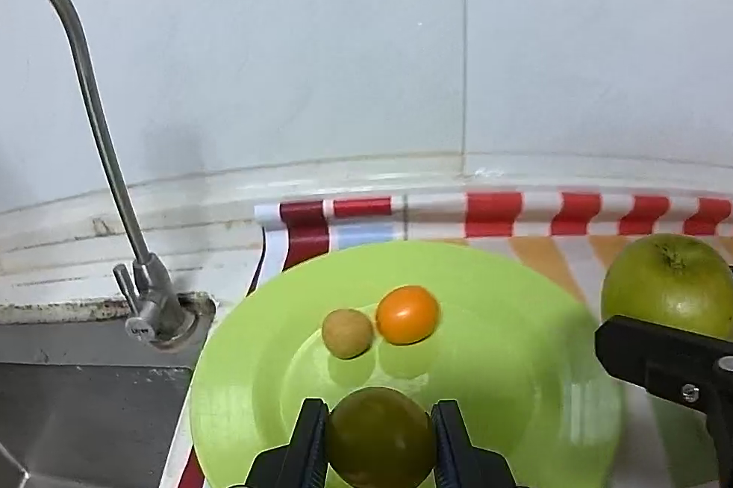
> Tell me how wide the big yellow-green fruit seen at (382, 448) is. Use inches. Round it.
around 1 in
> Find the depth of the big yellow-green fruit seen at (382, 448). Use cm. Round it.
around 10 cm
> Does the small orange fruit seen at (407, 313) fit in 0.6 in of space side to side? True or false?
false
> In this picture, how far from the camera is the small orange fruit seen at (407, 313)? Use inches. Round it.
around 10 in
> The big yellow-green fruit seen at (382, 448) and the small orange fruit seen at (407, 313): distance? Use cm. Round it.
around 15 cm
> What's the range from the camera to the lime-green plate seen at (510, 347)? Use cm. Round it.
around 25 cm
